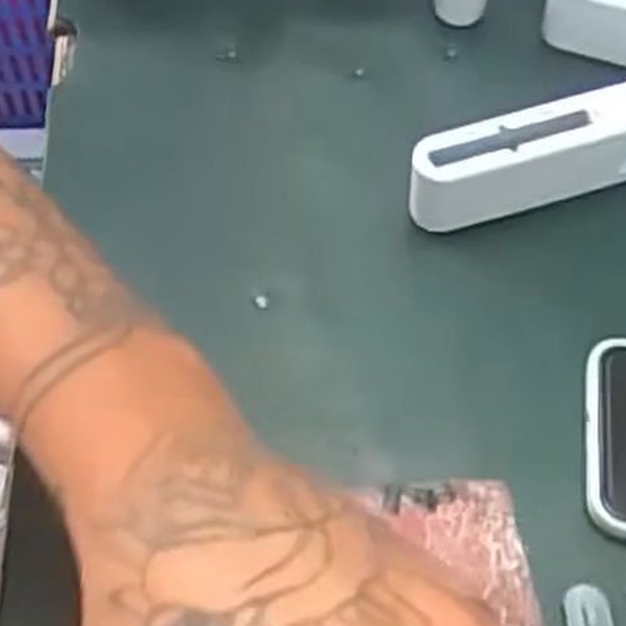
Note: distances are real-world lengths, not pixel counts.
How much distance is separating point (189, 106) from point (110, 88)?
38mm

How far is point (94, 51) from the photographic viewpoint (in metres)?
0.470

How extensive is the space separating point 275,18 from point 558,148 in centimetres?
15.7

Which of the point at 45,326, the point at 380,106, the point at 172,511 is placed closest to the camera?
the point at 172,511

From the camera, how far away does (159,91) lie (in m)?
0.466

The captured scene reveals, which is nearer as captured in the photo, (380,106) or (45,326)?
(45,326)

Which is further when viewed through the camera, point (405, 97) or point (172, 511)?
point (405, 97)

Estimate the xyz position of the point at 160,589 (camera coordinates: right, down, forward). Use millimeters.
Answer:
(-34, 61, 233)

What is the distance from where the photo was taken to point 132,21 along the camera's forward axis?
0.477 meters

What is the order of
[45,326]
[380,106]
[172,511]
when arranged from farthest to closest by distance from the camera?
[380,106], [45,326], [172,511]

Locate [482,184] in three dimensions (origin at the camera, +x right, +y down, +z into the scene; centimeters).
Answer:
(6.5, -5.1, 40.3)

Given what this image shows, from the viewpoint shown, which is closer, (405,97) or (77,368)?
(77,368)

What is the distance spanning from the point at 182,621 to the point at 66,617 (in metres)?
0.138

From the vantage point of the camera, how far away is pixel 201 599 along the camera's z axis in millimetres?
229

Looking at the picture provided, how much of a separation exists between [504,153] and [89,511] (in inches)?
8.79

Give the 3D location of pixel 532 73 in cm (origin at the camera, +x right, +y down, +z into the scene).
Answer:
(10.0, -11.0, 47.5)

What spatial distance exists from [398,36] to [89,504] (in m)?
0.299

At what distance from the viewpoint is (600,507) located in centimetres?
37.6

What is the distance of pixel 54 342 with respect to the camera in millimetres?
265

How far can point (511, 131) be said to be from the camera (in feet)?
1.320

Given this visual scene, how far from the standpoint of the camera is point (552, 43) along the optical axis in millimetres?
466

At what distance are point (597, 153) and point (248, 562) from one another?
0.242 meters

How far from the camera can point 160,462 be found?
24.6cm
